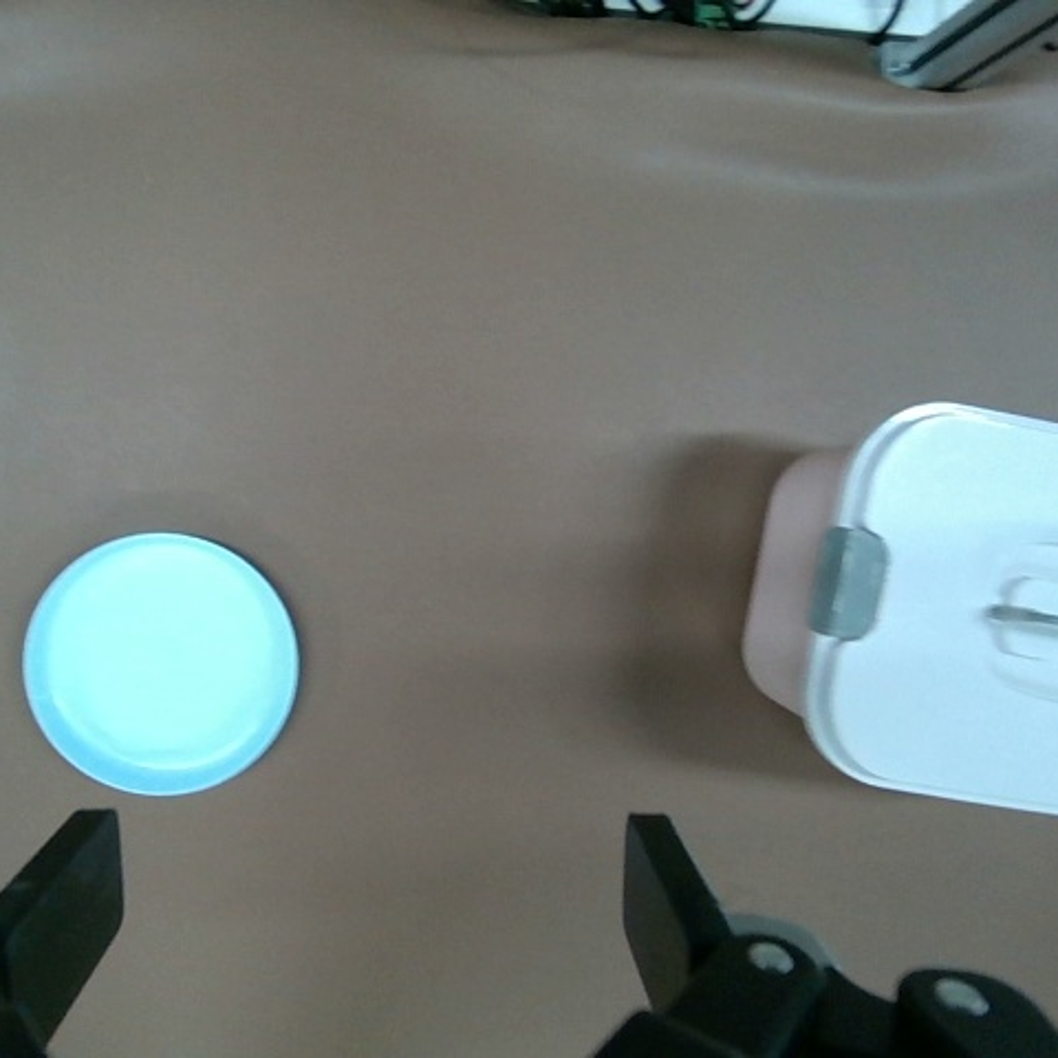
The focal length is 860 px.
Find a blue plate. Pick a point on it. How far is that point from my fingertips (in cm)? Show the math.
Where the fingertips would meet: pixel (372, 861), depth ≈ 16.4 cm
Blue plate: pixel (162, 655), depth ≈ 61.2 cm
Ahead = object depth − fingertip depth = 61.2 − 16.4 = 44.8 cm
Right of the fingertips ≈ -17.9 cm
Down from the fingertips ≈ 2.2 cm
Distance = √(ahead² + right² + down²) = √(44.8² + (-17.9)² + 2.2²) = 48.3 cm
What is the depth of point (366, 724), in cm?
63.4
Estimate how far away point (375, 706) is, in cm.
63.4
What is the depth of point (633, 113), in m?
0.630
